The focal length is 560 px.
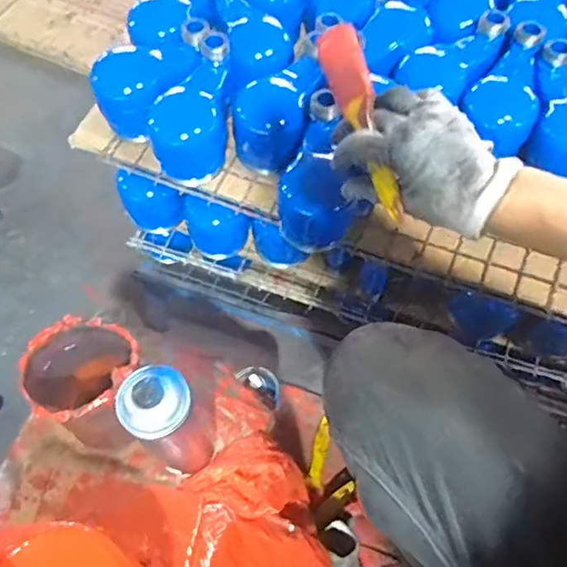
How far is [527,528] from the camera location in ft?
1.348

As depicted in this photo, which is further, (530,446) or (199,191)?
(199,191)

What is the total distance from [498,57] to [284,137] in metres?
0.277

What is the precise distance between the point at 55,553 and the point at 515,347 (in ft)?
1.846

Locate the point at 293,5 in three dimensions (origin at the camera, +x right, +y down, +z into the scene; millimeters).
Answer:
(13, -343, 734)

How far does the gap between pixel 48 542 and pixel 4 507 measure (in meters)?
0.137

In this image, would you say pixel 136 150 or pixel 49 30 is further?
pixel 49 30

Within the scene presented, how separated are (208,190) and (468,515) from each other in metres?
0.459

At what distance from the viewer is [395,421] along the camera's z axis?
1.431 ft

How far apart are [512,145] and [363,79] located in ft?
0.821

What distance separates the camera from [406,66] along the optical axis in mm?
711

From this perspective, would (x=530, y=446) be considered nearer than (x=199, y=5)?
Yes

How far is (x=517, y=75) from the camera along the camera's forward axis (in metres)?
0.681

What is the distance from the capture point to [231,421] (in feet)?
2.050

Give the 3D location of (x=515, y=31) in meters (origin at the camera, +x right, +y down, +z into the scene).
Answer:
(0.270, -0.291, 0.687)

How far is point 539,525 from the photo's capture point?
16.14 inches

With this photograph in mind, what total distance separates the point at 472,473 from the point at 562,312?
0.858ft

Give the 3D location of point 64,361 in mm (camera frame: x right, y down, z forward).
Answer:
(-228, 82, 578)

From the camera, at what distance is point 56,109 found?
3.978ft

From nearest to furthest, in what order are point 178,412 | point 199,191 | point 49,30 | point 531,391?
1. point 178,412
2. point 199,191
3. point 531,391
4. point 49,30

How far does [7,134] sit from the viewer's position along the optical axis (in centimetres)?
118.9

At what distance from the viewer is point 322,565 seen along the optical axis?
61.7cm

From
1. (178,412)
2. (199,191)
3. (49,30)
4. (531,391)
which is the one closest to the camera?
(178,412)
